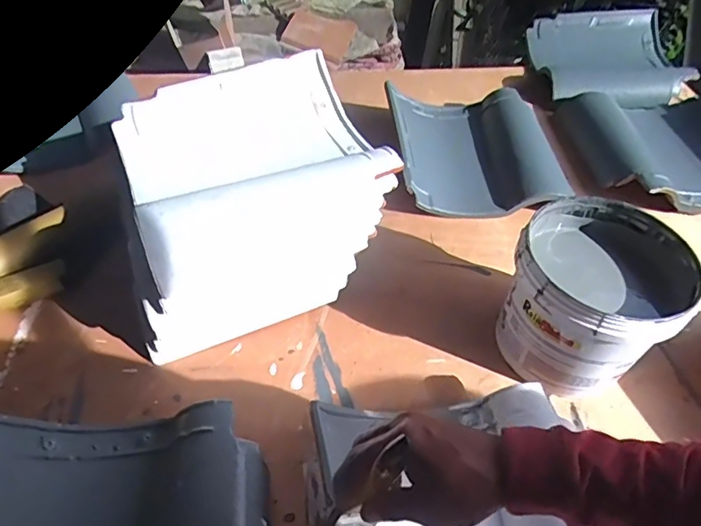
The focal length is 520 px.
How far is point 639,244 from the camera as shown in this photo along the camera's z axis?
0.655m

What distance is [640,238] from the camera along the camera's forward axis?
0.653m

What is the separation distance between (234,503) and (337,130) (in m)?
0.504

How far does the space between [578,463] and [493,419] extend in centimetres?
25.2

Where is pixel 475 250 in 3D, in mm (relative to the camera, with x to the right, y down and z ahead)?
(203, -20, 849)

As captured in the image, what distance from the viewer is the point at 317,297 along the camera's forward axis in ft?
2.409

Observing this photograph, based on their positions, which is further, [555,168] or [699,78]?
[699,78]

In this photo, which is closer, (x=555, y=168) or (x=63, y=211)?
(x=63, y=211)

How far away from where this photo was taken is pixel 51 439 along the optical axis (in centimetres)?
56.3

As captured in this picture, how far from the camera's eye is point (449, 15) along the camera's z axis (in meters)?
1.923

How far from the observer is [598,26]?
129.8 cm

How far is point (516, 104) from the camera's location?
1030mm

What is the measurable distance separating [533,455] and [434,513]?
0.277 ft

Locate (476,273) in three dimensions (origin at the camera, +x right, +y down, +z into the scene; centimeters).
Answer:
(19.4, 1.6, 80.6)

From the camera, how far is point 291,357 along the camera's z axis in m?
0.692

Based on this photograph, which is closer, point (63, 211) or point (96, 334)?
point (96, 334)

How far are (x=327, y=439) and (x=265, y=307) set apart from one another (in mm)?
239

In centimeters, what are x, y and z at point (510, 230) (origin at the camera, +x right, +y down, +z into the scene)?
(26.9, -5.5, 87.7)

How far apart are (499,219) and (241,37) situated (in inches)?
45.13

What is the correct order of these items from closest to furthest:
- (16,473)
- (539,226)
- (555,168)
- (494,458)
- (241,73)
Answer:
(494,458)
(16,473)
(539,226)
(241,73)
(555,168)

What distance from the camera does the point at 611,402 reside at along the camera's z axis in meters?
0.673

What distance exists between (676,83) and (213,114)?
100.4cm

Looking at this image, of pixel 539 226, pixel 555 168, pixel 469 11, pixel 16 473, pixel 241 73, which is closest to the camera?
pixel 16 473
